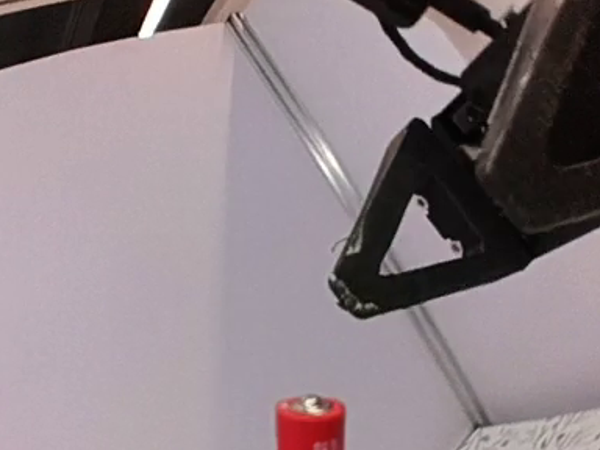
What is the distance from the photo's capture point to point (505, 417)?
0.914 meters

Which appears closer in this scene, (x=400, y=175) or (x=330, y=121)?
(x=400, y=175)

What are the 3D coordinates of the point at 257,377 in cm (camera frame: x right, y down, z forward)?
(-6.5, 22.6, 77.1)

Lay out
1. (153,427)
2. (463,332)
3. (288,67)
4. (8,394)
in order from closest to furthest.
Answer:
(8,394)
(153,427)
(463,332)
(288,67)

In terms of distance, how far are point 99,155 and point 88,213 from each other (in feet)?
0.329

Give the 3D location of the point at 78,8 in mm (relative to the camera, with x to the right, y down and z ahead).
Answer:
(-1380, -1387, 2997)

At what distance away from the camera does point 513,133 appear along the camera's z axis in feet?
0.292

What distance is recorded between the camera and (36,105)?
2.481 ft

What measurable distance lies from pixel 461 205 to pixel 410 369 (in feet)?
2.659

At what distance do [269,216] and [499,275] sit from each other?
74.3 cm

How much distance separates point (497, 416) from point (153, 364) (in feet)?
2.136

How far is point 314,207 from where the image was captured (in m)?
0.961

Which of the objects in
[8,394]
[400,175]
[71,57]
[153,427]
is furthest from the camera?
[71,57]

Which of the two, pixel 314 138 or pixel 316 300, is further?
pixel 314 138

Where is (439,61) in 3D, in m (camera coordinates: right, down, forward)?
(0.210, -0.250, 0.767)

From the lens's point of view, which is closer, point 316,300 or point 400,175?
point 400,175

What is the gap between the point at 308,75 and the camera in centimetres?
97.2

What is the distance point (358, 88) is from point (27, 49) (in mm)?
2870

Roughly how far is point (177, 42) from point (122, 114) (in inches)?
8.26

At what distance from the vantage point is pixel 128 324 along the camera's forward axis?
705 mm

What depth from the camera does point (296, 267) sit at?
88.7cm

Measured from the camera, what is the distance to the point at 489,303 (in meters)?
0.864

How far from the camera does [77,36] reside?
3.202 metres
